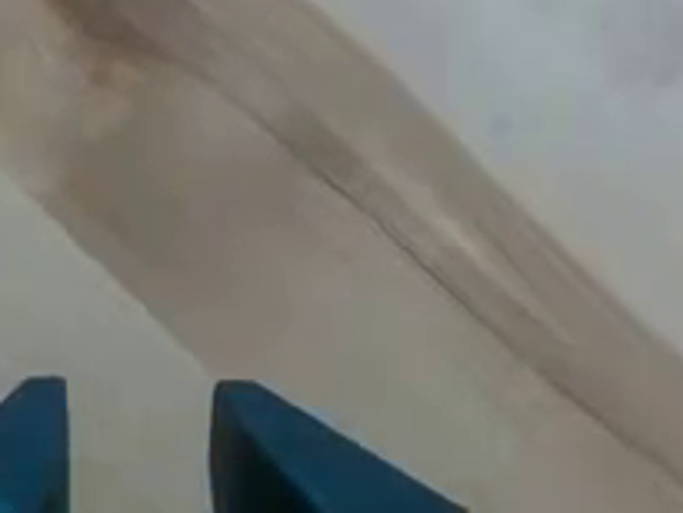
Depth reading at the spot at pixel <194, 381>?
[1] 3.3 inches
[2] 6.4 inches
[3] 12.3 inches
[4] 1.7 inches

2

How far does the spot at pixel <168, 371> lie from the point of view of this shot?
[1] 3.1 inches
[2] 13.1 inches
[3] 6.3 inches
[4] 26.9 inches

3

So how far away from us is the spot at pixel <551, 91> in this picture?
[1] 3.7 inches
[2] 33.5 inches
[3] 16.1 inches
[4] 7.7 inches

4

At what distance from the camera does the spot at pixel <561, 284> appear?
[1] 7.3 inches
[2] 15.0 inches
[3] 10.5 inches

1

i need the depth for the spot at pixel <394, 311>
[1] 14.0 inches
[2] 6.9 inches

2

I'd like to know the distance between the spot at pixel <168, 371> and the spot at pixel <561, 284>.
[1] 13.4 inches
[2] 7.7 inches
[3] 4.4 inches
[4] 2.6 inches

4

Estimate the camera's range to the spot at pixel <508, 24>.
[1] 4.5 inches
[2] 13.6 inches
[3] 2.6 inches
[4] 7.8 inches

4

